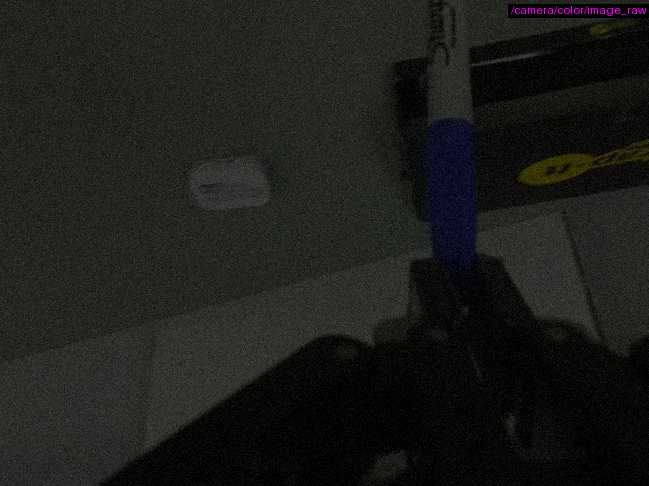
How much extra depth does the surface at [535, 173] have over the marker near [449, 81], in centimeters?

27.3

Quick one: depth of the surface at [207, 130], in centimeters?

46.7

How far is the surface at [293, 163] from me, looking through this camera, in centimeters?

50.1

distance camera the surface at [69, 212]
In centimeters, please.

54.3

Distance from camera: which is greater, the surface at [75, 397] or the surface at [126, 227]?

surface at [75, 397]

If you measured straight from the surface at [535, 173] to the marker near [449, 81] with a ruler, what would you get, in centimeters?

29.6

